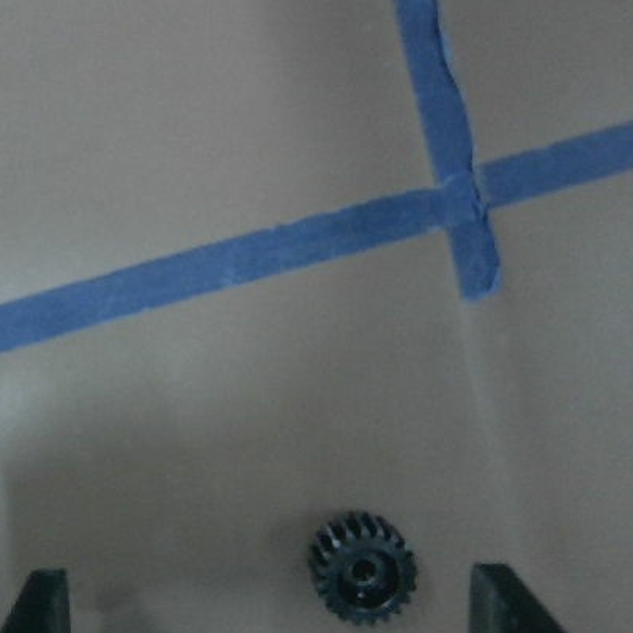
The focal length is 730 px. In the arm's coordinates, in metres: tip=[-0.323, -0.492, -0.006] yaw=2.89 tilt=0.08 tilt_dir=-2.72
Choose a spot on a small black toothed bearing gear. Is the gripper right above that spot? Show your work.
Small black toothed bearing gear: at (364, 569)
Where the gripper would land: (263, 583)
Offset right in the image ≈ 0.022 m
Offset up in the image ≈ 0.004 m
Image right, in the arm's axes = (cos(yaw), sin(yaw)) = (cos(2.89), sin(2.89)) = (-0.969, 0.249)
Image up, in the arm's axes = (-sin(yaw), cos(yaw)) = (-0.249, -0.969)
Move = offset right × image right + offset up × image up = 0.022 × (-0.969, 0.249) + 0.004 × (-0.249, -0.969) = (-0.022, 0.002) m
New position = tip + move = (-0.323, -0.492) + (-0.022, 0.002) = (-0.345, -0.490) m
Distance to move = √((-0.022)² + 0.002²) = 0.022 m
Lined up (within 0.02 m)? 0.022 ≥ 0.02, so no
